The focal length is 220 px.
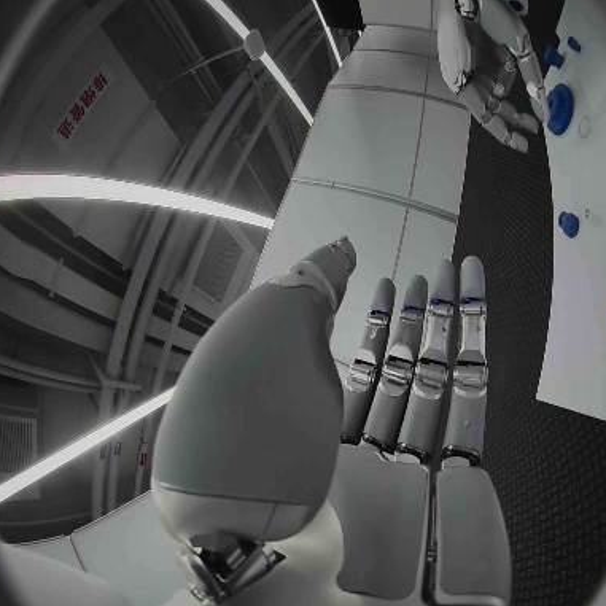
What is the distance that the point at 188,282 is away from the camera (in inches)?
87.61

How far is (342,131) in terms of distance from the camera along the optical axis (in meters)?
1.438

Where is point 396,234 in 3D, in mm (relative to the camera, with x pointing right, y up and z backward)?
(523, 315, -1132)

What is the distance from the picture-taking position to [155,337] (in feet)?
7.232

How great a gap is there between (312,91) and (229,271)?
2.947 meters

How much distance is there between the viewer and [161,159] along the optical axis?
187.9 cm

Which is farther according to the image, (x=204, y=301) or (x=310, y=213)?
(x=204, y=301)

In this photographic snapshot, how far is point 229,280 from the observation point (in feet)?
10.597

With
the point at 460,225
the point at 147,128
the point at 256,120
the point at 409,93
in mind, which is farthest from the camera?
the point at 256,120

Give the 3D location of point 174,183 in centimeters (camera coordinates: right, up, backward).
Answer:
(-130.2, 97.3, -187.7)

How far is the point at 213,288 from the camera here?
3.013 meters

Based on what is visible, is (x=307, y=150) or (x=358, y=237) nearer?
(x=358, y=237)

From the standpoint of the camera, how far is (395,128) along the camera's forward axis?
125.9cm

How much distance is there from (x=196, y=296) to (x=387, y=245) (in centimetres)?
252.1

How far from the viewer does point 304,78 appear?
9.792 feet

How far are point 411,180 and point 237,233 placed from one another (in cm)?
251.4

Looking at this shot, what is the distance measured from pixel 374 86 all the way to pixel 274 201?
2469mm

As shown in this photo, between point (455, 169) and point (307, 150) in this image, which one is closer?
point (455, 169)

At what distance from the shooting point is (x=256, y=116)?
8.219 ft

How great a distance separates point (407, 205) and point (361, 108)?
82.4cm

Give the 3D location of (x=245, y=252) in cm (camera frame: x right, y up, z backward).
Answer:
(-90.2, 64.6, -333.7)

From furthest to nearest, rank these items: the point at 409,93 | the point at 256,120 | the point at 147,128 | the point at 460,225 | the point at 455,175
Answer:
the point at 256,120 > the point at 147,128 > the point at 409,93 > the point at 455,175 > the point at 460,225

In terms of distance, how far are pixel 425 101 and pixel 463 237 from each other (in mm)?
1379
